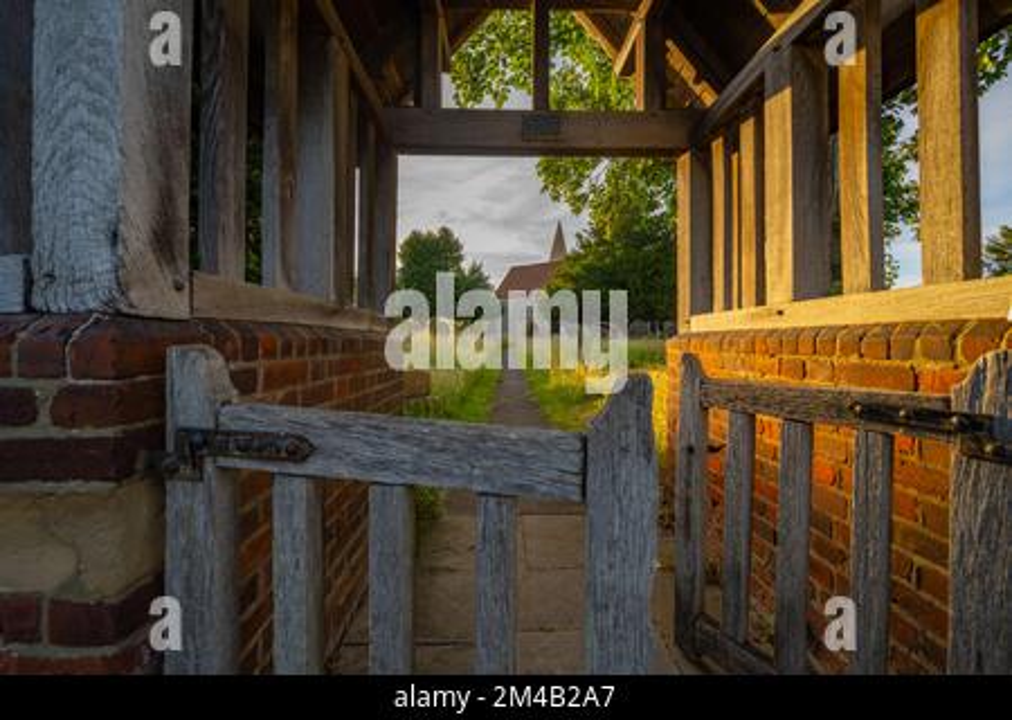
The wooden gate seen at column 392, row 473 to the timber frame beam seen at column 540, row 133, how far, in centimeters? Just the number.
318.0
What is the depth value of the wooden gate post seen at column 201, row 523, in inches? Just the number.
51.1
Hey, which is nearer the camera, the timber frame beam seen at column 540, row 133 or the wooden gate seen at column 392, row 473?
wooden gate
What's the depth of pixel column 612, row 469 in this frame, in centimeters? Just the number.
112.1
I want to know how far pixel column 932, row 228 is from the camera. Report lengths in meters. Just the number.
2.009
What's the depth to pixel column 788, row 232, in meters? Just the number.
2.818
